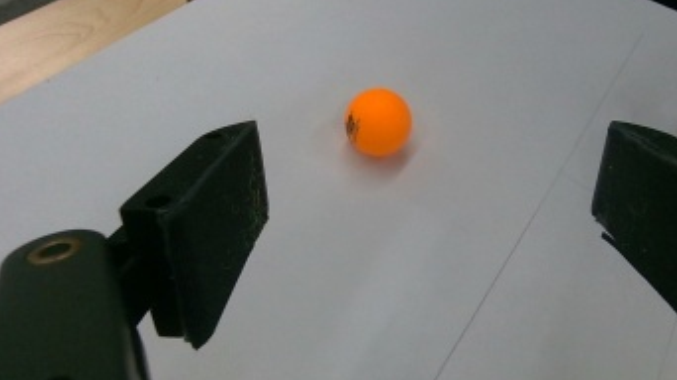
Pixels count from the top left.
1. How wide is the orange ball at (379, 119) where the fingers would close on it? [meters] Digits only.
0.037
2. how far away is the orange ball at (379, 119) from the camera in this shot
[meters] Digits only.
0.240
